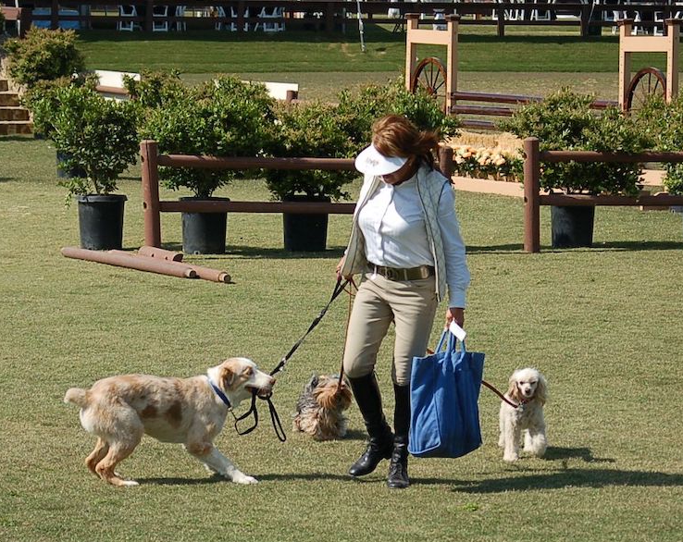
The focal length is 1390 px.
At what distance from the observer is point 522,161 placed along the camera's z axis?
604 inches

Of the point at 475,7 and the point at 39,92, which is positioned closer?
the point at 39,92

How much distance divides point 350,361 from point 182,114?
810 cm

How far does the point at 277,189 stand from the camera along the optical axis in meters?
14.8

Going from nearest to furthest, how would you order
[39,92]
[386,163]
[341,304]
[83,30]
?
1. [386,163]
2. [341,304]
3. [39,92]
4. [83,30]

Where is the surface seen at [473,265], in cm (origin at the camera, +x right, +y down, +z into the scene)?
(130, -5, 1376)

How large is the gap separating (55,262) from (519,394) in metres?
7.61

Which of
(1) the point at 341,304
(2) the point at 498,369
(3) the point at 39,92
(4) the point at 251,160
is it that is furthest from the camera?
(3) the point at 39,92

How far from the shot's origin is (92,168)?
14.9 metres

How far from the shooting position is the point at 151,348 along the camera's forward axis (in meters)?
10.1

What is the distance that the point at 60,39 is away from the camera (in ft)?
85.2

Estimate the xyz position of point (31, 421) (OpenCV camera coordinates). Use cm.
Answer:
(-180, 87, 810)

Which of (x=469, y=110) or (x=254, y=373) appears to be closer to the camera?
(x=254, y=373)

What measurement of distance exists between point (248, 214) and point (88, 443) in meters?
10.2

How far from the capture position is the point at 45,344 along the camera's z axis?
402 inches

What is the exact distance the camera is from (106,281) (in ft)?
42.2

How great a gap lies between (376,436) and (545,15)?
47.8 m

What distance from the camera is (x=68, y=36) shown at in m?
26.2

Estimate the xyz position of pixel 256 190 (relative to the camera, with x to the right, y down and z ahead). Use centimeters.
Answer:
(-121, -115, 1987)

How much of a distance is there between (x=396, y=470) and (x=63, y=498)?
1607 millimetres

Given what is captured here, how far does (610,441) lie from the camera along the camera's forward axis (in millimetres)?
7766

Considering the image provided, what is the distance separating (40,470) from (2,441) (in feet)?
2.11

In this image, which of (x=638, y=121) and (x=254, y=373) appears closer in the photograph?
(x=254, y=373)
